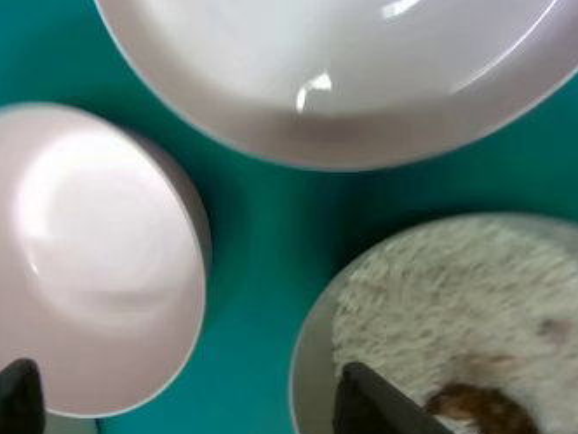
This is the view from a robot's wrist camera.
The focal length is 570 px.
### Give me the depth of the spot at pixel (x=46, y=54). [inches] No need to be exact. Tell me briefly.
9 inches, roughly.

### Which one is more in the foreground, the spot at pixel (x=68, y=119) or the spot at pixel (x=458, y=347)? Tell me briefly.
The spot at pixel (x=68, y=119), it seems.

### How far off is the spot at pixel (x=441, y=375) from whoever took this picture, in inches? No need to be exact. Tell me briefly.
Roughly 9 inches from the viewpoint.

